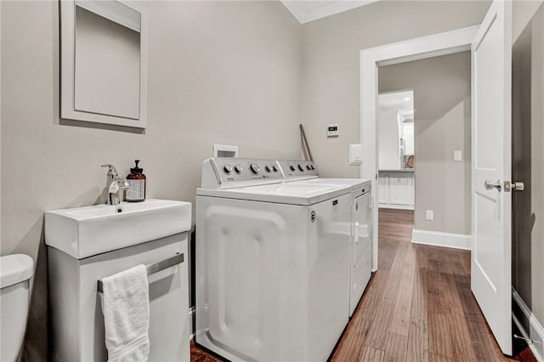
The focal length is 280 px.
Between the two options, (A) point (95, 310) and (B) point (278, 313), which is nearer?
(A) point (95, 310)

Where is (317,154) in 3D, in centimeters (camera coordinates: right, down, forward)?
(47, -27, 284)

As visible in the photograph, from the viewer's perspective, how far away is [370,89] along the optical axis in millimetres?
2512

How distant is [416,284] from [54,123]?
2565 mm

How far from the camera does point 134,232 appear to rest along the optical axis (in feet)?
3.35

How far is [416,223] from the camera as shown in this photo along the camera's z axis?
3506 mm

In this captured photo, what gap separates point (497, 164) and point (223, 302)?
163 centimetres

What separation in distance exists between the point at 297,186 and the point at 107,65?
1131 mm

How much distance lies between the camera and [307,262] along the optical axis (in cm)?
112

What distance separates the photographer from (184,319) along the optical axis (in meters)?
1.25

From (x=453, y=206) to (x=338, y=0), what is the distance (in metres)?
2.61

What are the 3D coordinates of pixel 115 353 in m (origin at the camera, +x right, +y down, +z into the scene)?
(-0.52, 0.57, 0.92)

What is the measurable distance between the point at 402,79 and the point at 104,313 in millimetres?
3936

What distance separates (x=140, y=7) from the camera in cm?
133

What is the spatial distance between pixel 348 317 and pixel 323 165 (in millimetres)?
1484

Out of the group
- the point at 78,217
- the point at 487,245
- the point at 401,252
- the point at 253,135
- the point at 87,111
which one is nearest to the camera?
the point at 78,217

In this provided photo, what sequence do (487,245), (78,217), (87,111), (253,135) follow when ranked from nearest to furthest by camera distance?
(78,217), (87,111), (487,245), (253,135)

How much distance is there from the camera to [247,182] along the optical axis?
64.5 inches

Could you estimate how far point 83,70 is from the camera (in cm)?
112

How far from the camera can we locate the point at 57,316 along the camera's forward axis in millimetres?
998

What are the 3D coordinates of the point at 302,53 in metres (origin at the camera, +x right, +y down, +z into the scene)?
(0.32, -1.35, 2.92)

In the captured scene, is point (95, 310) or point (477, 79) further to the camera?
point (477, 79)

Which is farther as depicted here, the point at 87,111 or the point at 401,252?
the point at 401,252
